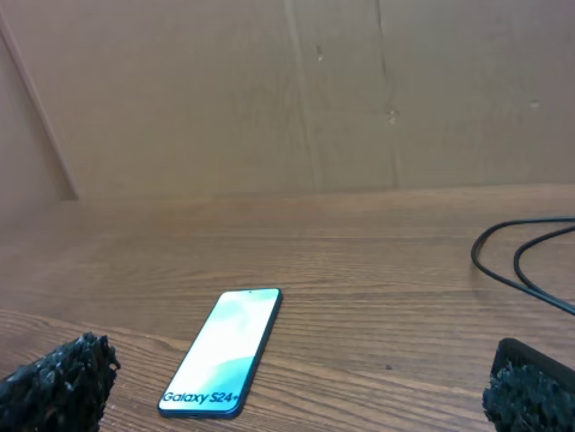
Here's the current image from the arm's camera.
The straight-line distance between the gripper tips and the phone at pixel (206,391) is 26.9cm.
